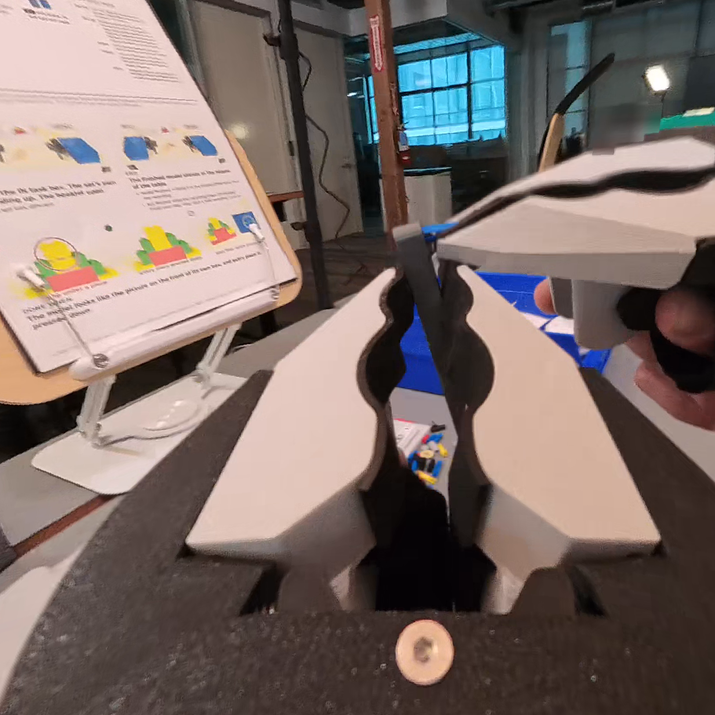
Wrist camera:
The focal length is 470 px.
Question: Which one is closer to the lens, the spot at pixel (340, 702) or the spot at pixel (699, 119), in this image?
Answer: The spot at pixel (340, 702).

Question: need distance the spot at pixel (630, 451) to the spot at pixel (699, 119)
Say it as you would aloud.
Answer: One thousand three hundred twenty-nine millimetres.

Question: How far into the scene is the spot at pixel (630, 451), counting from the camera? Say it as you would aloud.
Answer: Seventy-three millimetres.

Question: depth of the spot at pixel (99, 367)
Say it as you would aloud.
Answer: Four hundred twenty-four millimetres.

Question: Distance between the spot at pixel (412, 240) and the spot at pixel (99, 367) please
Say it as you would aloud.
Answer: Three hundred seventy-one millimetres.

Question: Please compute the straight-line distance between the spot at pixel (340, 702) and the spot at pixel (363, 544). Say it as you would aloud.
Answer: Twenty-five millimetres.

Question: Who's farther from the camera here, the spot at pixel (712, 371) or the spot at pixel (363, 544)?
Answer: The spot at pixel (712, 371).

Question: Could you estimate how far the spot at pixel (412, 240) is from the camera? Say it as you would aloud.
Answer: One hundred twenty-six millimetres.

